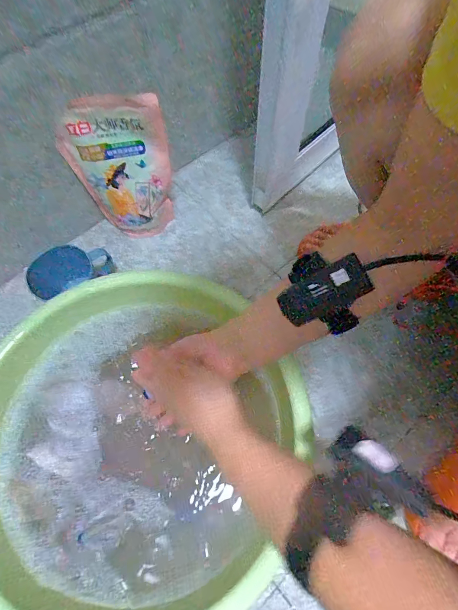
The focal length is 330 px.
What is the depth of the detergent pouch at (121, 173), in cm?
49.0
